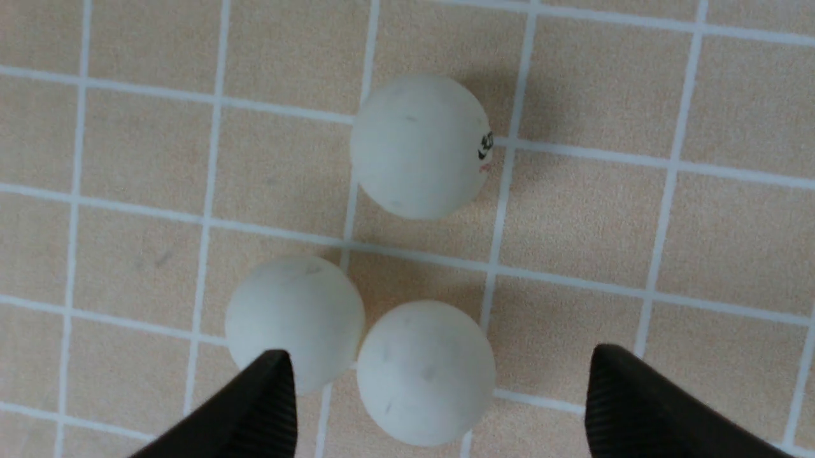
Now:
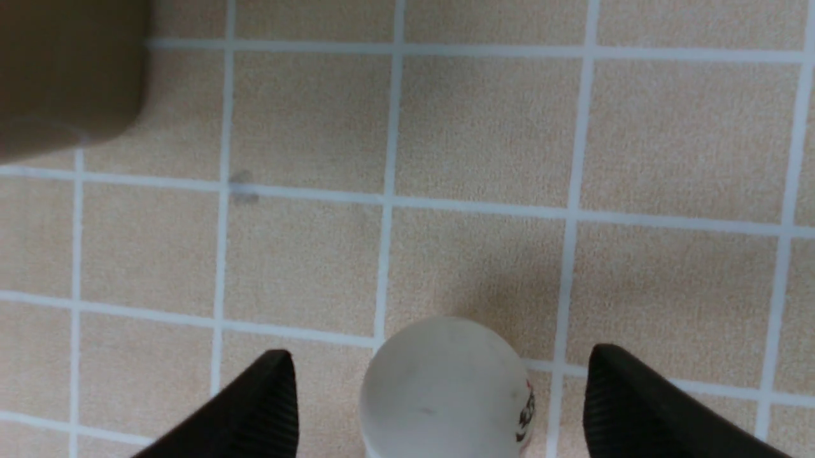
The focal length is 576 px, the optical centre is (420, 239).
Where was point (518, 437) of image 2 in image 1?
[479, 159]
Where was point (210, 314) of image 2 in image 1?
[211, 91]
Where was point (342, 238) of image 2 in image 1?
[335, 25]
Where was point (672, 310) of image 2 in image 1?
[606, 93]
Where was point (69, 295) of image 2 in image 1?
[76, 72]
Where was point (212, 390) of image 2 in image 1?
[210, 161]
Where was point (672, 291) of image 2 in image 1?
[608, 77]
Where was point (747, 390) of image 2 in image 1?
[659, 159]
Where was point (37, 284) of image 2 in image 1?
[45, 61]
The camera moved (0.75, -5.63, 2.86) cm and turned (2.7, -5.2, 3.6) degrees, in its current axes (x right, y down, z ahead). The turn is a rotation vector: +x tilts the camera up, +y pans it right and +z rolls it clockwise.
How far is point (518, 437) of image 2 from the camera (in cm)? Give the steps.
Match in image 1: (479, 159)
Lens distortion: small
With the camera's turn undone = (479, 159) rotated by (-2.7, 5.2, -3.6) degrees = (528, 180)
Parallax in y = 180 − 437 = -257 px
Pixels from centre = 180 − 239 = -59 px
Depth = (focal length × move down − pixels from centre × move ahead) ÷ parallax = (576 × (-5.63) − (-59) × 2.86) ÷ (-257) = (-3242.88 − (-168.74)) ÷ (-257) = -3074.14 ÷ (-257) = 12.0 cm
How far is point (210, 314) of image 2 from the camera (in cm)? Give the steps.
Match in image 1: (211, 91)
Lens distortion: small
With the camera's turn undone = (211, 91) rotated by (-2.7, 5.2, -3.6) degrees = (263, 135)
Parallax in y = 135 − 314 = -179 px
Pixels from centre = 135 − 239 = -104 px
Depth = (focal length × move down − pixels from centre × move ahead) ÷ parallax = (576 × (-5.63) − (-104) × 2.86) ÷ (-179) = (-3242.88 − (-297.44)) ÷ (-179) = -2945.44 ÷ (-179) = 16.5 cm
